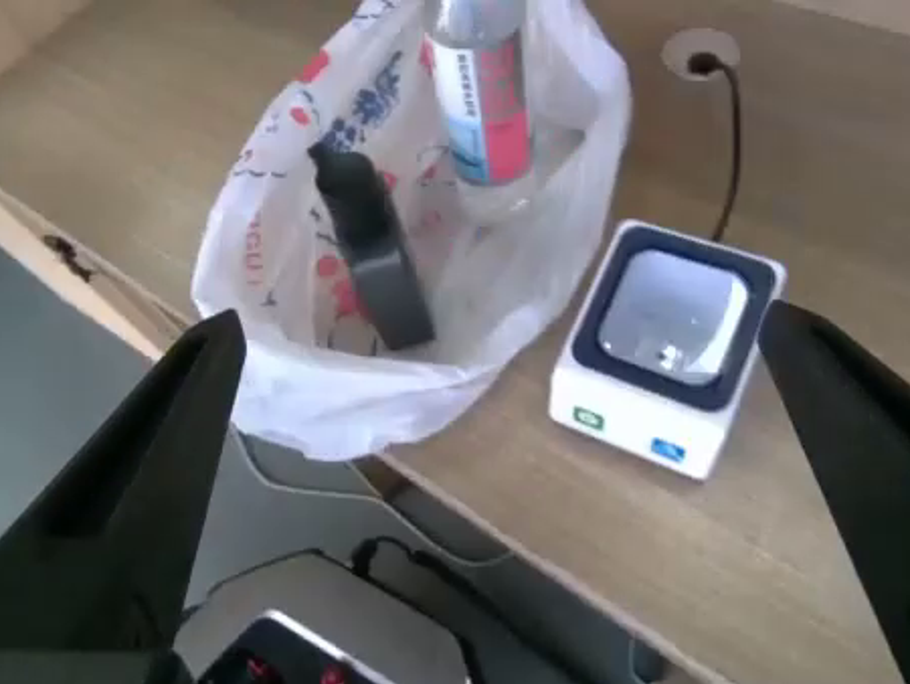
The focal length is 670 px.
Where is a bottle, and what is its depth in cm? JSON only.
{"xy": [470, 102], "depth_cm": 37.9}
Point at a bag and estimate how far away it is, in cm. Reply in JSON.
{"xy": [338, 397], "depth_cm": 36.0}
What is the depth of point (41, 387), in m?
1.425
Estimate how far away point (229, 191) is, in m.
0.344
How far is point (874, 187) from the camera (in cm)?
44.6
